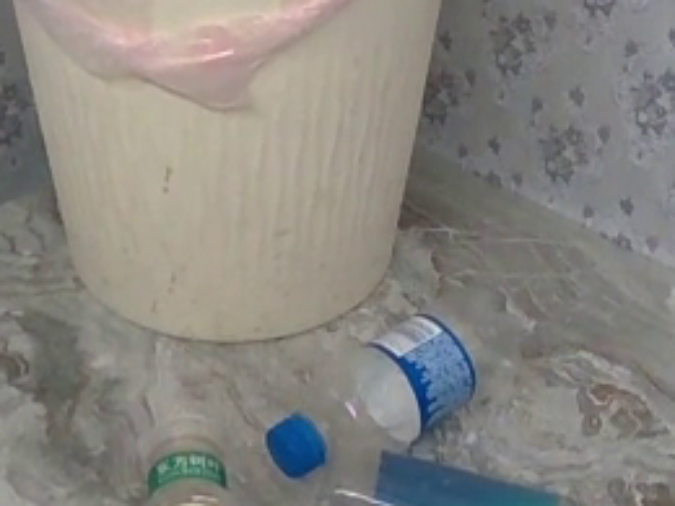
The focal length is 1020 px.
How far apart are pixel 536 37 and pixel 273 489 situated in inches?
15.20

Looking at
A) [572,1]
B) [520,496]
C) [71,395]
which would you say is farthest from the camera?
[572,1]

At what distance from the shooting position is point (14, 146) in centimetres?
79.1

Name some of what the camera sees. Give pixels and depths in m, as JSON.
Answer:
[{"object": "bin", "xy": [232, 162], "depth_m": 0.534}]

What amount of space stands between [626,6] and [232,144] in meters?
0.307

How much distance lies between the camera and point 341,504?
1.542 ft

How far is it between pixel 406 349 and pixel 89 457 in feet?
0.596

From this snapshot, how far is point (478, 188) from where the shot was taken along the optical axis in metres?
0.790

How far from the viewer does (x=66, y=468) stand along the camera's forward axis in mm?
535

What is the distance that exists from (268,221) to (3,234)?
23.6 cm

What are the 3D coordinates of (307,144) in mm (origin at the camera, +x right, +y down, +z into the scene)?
(-16, -56, 539)

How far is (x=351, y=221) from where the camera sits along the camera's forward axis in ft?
1.962

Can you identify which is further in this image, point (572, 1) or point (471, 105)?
point (471, 105)

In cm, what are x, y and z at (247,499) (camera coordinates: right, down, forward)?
(-4.7, 13.0, 52.6)

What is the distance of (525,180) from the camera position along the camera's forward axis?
795mm

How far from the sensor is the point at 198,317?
0.609 metres

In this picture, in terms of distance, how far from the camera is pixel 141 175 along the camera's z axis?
1.792ft

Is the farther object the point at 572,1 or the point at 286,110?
the point at 572,1
